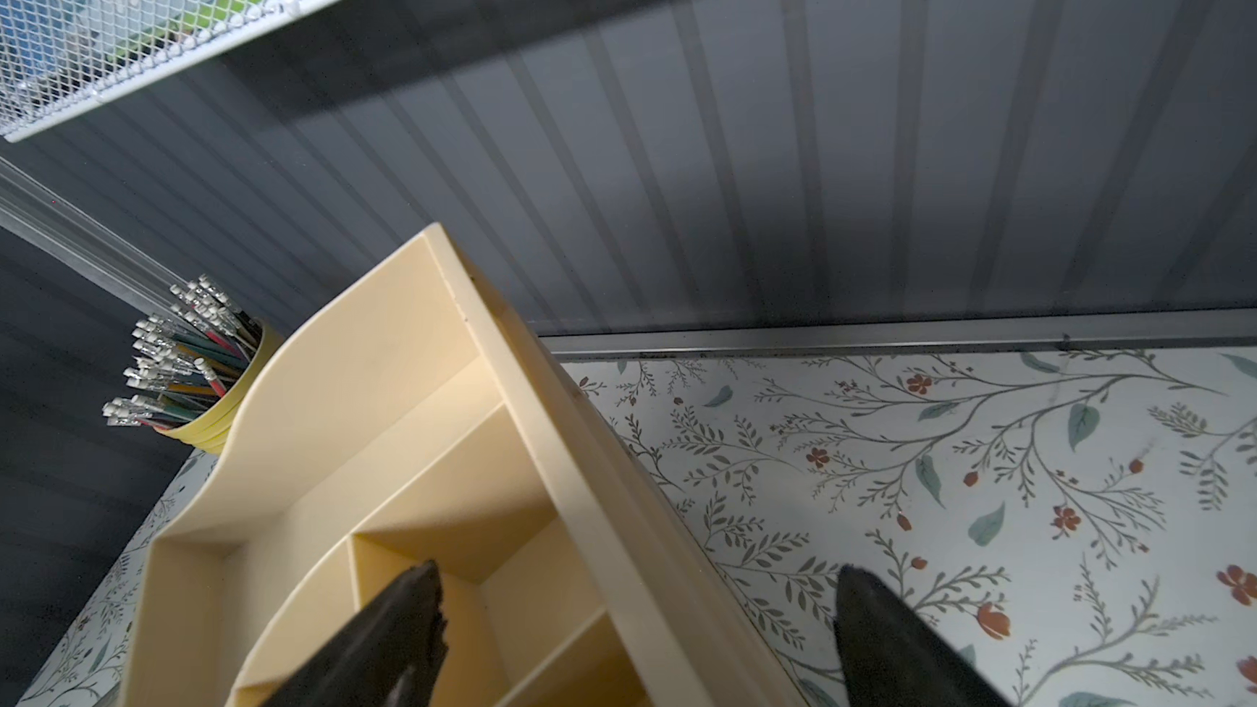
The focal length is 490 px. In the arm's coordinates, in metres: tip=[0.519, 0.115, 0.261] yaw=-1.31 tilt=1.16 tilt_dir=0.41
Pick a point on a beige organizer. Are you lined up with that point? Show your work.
Beige organizer: pixel (349, 447)
Spot straight below the gripper: (647, 598)
Error right in the picture ~ -0.148 m
Error up in the picture ~ 0.067 m
Picture right, in the arm's axes = (cos(yaw), sin(yaw)) = (cos(-1.31), sin(-1.31)) = (0.258, -0.966)
Picture up, in the arm's axes = (-sin(yaw), cos(yaw)) = (0.966, 0.258)
Move = error right * picture right + error up * picture up = -0.148 * (0.258, -0.966) + 0.067 * (0.966, 0.258) = (0.027, 0.160) m
Target = tip + move = (0.519, 0.115) + (0.027, 0.160) = (0.546, 0.275) m
Length of the move = sqrt(0.027**2 + 0.160**2) = 0.162 m
Lined up (within 0.02 m)? 0.162 >= 0.02, so no
